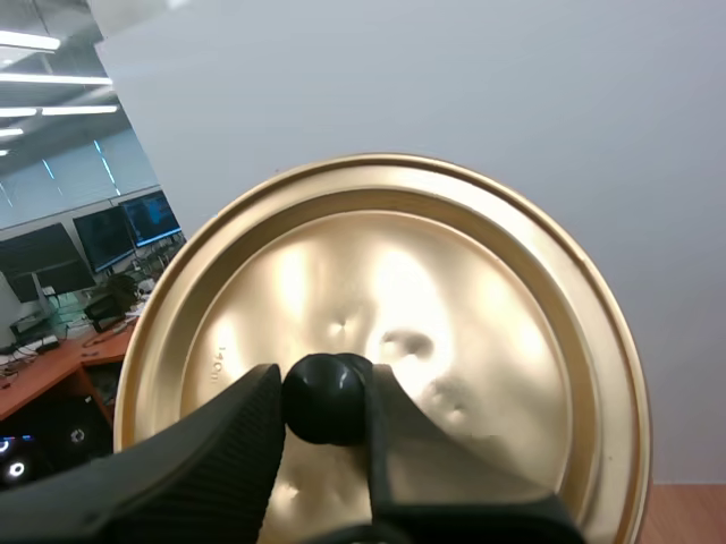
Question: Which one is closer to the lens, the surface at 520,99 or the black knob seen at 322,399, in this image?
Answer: The black knob seen at 322,399.

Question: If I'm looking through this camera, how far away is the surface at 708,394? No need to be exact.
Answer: Approx. 56 centimeters.

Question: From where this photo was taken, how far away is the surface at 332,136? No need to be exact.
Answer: Approx. 55 centimeters.

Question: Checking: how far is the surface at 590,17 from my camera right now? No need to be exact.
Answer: Approx. 44 centimeters.

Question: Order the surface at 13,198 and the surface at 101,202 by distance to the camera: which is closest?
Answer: The surface at 101,202.

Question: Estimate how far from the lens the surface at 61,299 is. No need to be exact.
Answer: Approx. 246 centimeters.

